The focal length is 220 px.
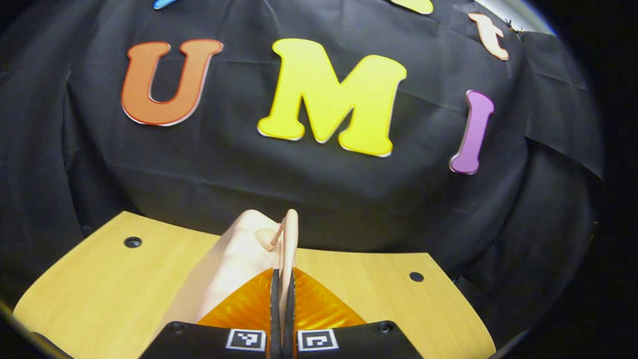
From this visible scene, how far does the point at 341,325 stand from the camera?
0.073 metres

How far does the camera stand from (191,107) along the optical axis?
0.457 meters

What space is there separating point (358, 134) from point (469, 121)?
0.400 metres

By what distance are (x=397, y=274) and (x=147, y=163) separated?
2.721 ft

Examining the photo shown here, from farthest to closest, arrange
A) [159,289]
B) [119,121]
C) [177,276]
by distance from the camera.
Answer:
[119,121] → [177,276] → [159,289]

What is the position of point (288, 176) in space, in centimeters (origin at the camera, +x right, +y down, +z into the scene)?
(-7.5, -1.0, 54.2)

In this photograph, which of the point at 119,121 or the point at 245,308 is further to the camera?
the point at 119,121

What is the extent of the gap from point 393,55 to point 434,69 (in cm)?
14.3

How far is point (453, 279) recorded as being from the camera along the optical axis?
2.278 ft

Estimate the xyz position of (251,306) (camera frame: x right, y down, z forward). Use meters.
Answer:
(-0.030, 0.070, 0.085)

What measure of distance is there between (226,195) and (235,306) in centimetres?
50.0

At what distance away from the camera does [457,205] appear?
0.644 meters

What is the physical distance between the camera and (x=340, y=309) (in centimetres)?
8.7

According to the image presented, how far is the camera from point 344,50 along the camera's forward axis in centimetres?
46.5

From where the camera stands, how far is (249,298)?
0.301ft

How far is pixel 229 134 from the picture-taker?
1.616ft

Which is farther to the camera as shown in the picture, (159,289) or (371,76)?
(371,76)
